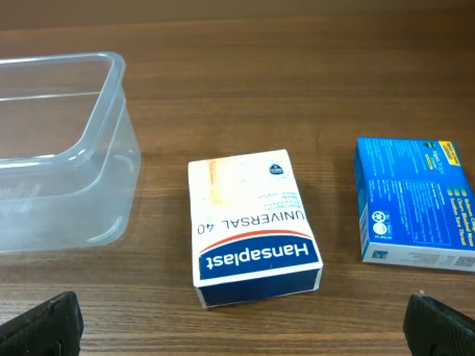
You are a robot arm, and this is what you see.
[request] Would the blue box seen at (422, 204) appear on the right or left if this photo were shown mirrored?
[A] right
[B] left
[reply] B
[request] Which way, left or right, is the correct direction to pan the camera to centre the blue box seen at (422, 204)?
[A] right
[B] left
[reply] A
